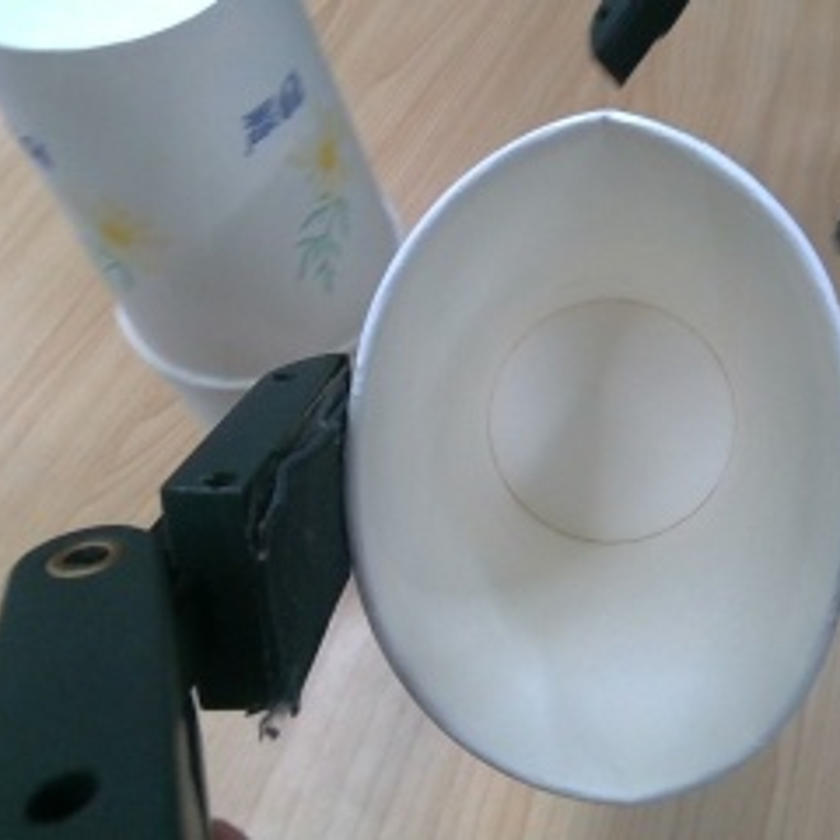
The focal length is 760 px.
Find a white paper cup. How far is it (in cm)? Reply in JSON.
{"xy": [166, 96], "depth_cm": 12.0}
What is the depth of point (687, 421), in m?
0.12
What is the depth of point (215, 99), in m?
0.12
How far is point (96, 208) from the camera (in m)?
0.14
